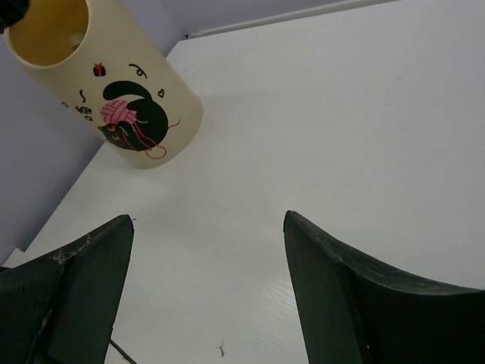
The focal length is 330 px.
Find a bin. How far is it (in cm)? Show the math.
Position in the image: (104, 83)
Opposite edges: (69, 108), (140, 27)
Apparent size = √((140 − 69)² + (108 − 27)²) = 108 px
True size ≈ 17.1 cm
Depth = focal length × true size ÷ apparent size = 330 × 17.1 ÷ 108 = 52.3 cm
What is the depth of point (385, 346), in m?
0.062
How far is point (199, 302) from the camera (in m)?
0.415
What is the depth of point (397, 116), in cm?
42.1
